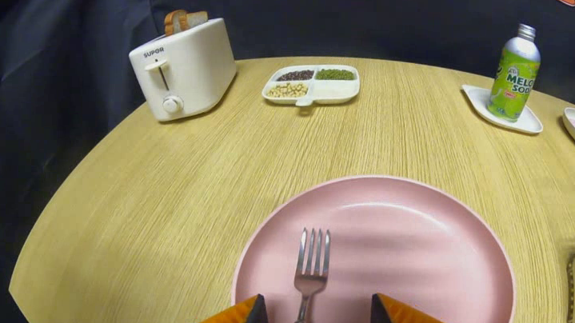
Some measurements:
What's the depth to the plate at (440, 257)? Tell me briefly.
Answer: Somewhere near 16.9 cm.
The fork at (300, 321) — depth? Tell me briefly.
Answer: Roughly 13.2 cm from the viewpoint.
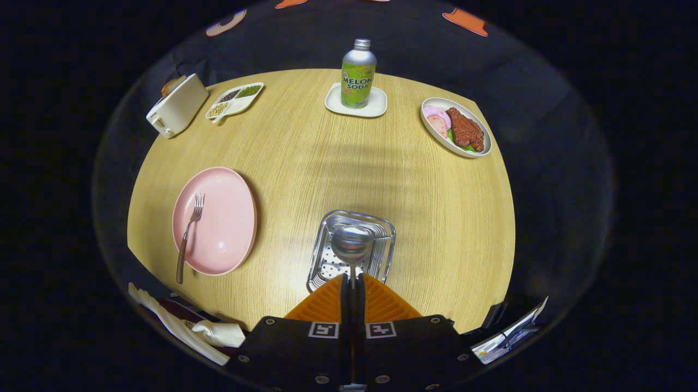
What's the depth to the round pink plate at (229, 218)? Tell me briefly.
Answer: Somewhere near 24.7 cm.
The white square coaster at (376, 106) — depth? Tell me briefly.
Answer: Roughly 33.9 cm from the viewpoint.
